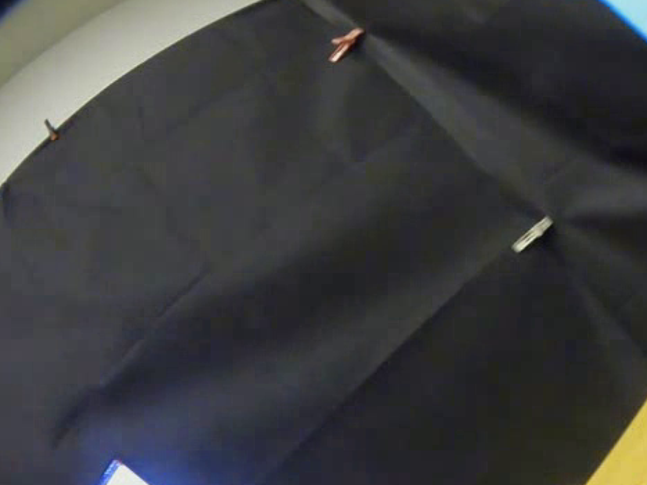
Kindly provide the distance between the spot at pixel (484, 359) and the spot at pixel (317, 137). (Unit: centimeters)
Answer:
68.3 cm.
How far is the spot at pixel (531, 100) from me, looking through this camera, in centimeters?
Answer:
86.0 cm.
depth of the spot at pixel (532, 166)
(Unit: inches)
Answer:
36.1 in.
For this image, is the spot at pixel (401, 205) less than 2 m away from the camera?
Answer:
Yes.
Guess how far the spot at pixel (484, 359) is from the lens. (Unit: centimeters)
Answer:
82.6 cm.
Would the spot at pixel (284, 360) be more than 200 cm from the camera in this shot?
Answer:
No.
